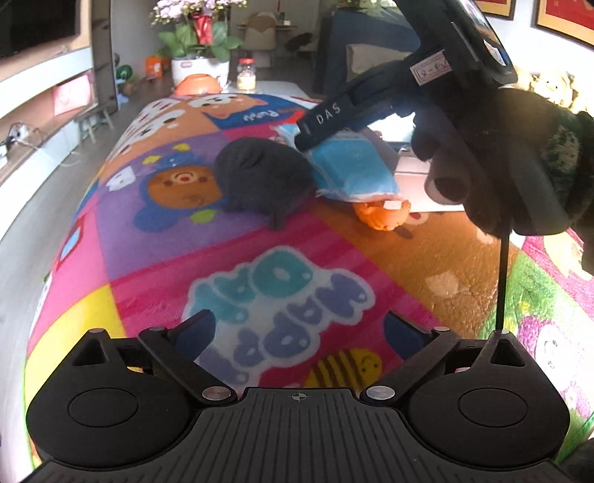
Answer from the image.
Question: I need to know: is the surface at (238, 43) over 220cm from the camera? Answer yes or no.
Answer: No

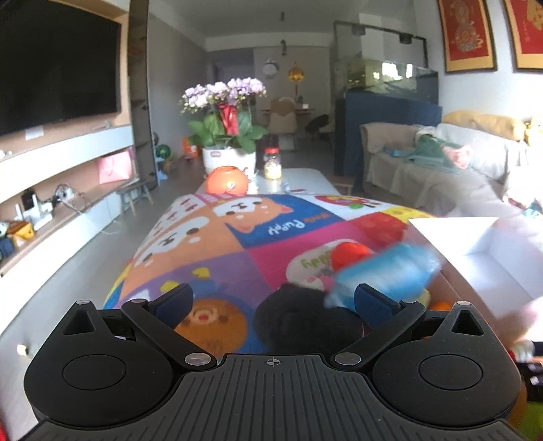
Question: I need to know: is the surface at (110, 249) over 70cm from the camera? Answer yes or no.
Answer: Yes

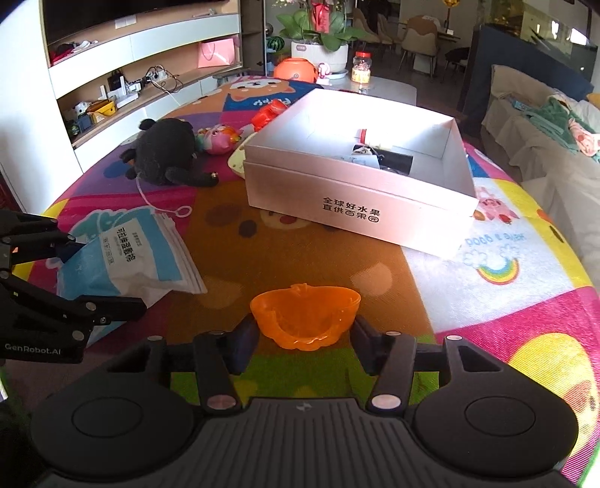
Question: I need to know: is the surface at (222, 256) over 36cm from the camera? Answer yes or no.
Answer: No

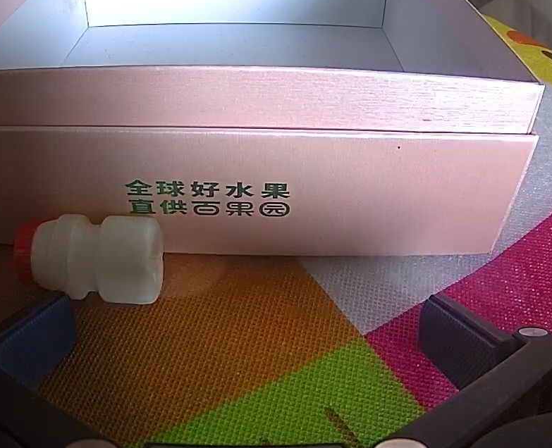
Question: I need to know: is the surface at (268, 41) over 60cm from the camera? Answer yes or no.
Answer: No

